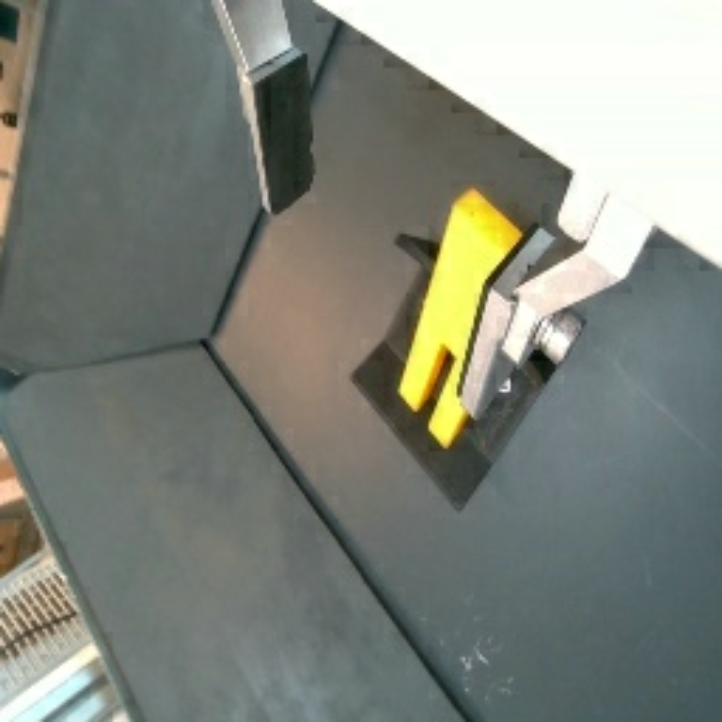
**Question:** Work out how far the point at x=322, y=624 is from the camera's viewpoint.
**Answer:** Around 39.9 centimetres

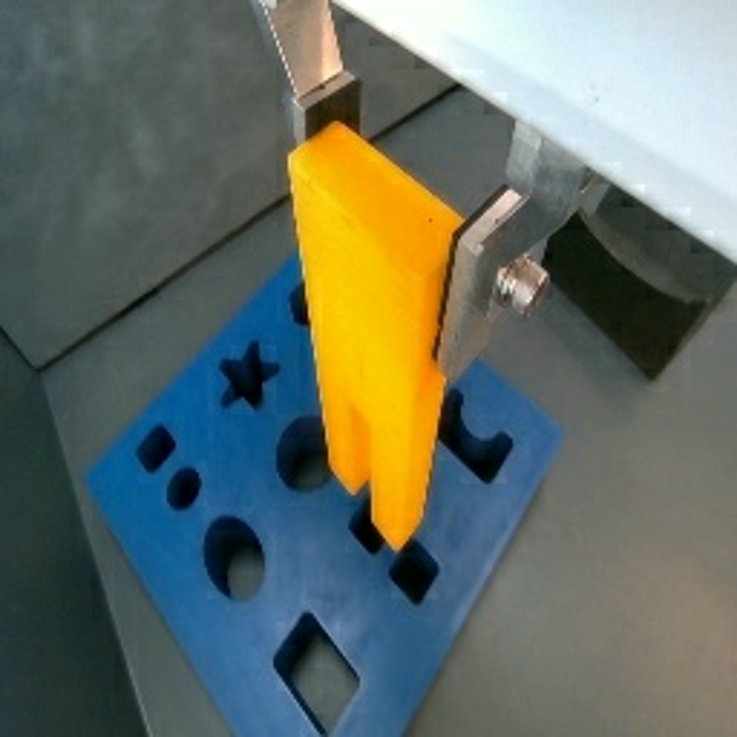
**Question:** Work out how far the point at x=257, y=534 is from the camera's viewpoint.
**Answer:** Around 27.8 centimetres

